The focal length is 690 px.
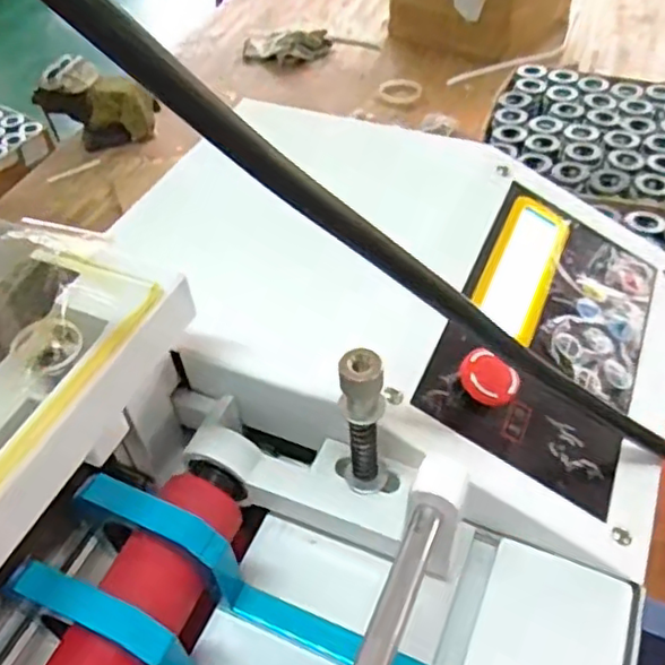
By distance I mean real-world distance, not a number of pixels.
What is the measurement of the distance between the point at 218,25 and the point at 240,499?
1.663 metres

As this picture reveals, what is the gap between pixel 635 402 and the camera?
11.80 inches

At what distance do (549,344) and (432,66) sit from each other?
1.396 metres

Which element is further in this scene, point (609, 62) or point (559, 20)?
point (559, 20)

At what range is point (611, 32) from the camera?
1565 mm

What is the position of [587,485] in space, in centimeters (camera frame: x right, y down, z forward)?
(9.9, 6.0, 26.7)

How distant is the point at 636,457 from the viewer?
0.281 m

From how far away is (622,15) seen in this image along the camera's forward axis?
5.385 feet

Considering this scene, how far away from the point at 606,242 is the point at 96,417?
268 millimetres

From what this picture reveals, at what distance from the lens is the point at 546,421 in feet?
0.905

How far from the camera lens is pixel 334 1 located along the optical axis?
1.783 meters

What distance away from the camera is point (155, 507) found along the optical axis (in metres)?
0.229

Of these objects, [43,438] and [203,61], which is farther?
[203,61]

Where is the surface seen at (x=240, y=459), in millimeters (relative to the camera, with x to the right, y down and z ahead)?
(-36, 49, 264)

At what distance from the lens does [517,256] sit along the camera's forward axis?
32.7 cm

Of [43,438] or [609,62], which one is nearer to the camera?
[43,438]

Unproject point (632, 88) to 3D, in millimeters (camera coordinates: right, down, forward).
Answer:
(448, -363, 1022)

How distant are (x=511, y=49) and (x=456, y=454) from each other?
140.4 cm

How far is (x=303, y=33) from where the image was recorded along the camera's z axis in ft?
5.115

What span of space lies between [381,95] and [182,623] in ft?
4.376

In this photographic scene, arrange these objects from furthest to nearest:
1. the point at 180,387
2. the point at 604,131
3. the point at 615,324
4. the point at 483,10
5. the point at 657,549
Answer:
the point at 483,10 → the point at 604,131 → the point at 657,549 → the point at 615,324 → the point at 180,387

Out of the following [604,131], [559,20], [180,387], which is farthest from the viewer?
[559,20]

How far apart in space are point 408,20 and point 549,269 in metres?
1.411
